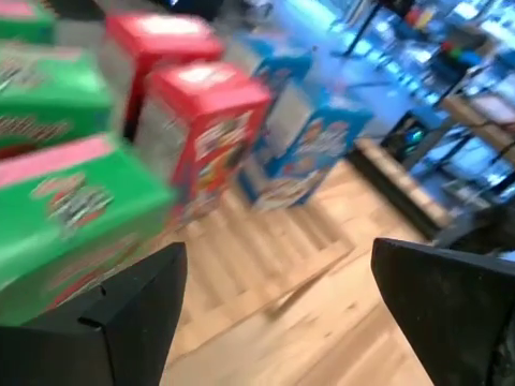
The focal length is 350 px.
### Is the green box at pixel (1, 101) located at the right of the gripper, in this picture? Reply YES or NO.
NO

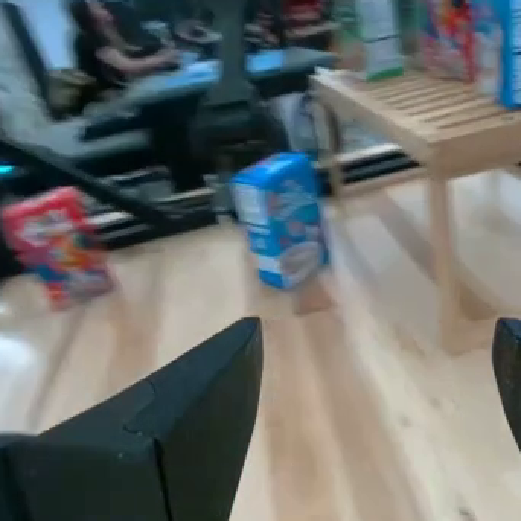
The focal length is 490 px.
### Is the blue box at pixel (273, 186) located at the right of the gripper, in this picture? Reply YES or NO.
NO

